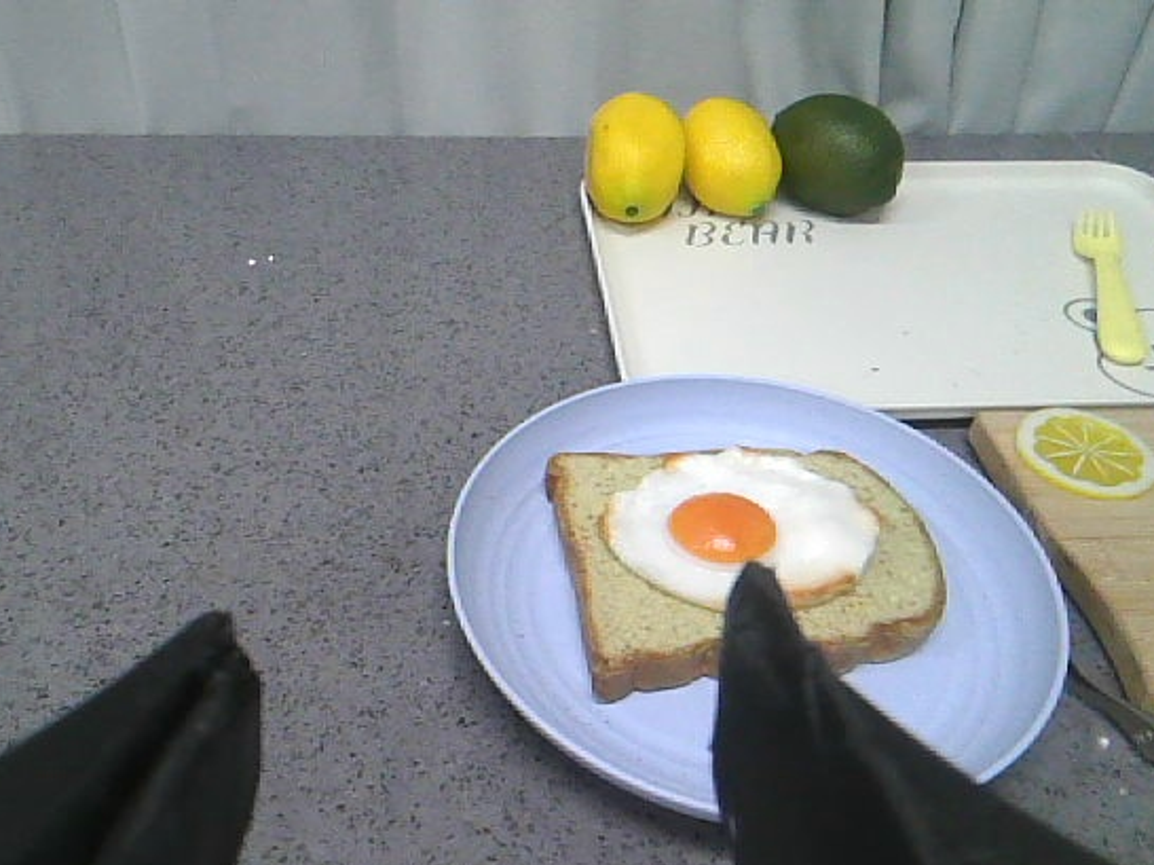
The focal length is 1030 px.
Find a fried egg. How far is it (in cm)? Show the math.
Position in the image: (711, 512)
Opposite edges: (603, 531), (878, 524)
Span in pixels = sqrt((878 - 603)^2 + (531 - 524)^2) = 275 px
Actual span: about 10.7 cm
Depth = focal length * actual span / span in pixels = 1030 * 10.7 / 275 = 40.1 cm
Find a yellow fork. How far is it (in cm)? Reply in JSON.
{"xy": [1095, 237], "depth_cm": 62.6}
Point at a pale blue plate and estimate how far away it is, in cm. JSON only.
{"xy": [979, 688], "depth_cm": 37.7}
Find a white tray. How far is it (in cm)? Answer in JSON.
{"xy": [945, 305], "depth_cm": 58.0}
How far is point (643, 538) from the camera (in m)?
0.400
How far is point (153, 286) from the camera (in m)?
0.593
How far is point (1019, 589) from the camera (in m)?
0.397
